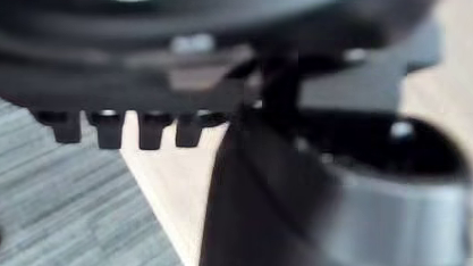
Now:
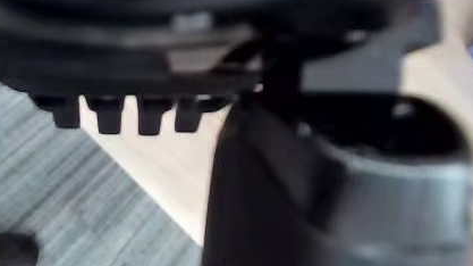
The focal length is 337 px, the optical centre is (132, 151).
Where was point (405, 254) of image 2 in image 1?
moved
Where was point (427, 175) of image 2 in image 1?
moved
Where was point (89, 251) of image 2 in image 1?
out of view
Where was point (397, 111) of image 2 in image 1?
on the gripper
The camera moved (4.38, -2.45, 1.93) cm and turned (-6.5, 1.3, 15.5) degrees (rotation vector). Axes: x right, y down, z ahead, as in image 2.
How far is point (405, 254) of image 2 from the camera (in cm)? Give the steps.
In image 1: it moved, so can't triangulate
Estimated depth: about 3.7 cm
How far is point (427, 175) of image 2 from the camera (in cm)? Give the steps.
In image 1: it moved, so can't triangulate
Estimated depth: about 3.7 cm
